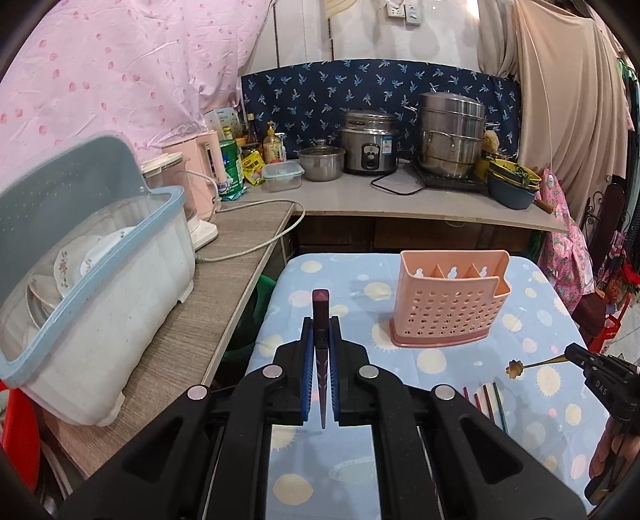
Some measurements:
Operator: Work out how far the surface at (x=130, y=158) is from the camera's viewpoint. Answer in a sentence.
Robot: From the viewpoint of this photo, the surface at (x=130, y=158) is 31.9 centimetres away.
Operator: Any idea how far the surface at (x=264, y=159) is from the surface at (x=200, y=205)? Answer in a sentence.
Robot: The vector from the surface at (x=264, y=159) to the surface at (x=200, y=205) has a length of 51.5 centimetres.
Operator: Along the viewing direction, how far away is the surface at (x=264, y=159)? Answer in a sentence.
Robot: Seen from the camera, the surface at (x=264, y=159) lies at a depth of 102.2 centimetres.
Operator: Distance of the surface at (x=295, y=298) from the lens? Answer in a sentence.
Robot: The surface at (x=295, y=298) lies at roughly 47.8 centimetres from the camera.
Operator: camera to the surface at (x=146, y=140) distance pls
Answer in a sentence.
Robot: Relative to the camera, the surface at (x=146, y=140) sits at a depth of 51.7 centimetres.
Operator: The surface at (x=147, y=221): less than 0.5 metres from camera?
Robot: yes
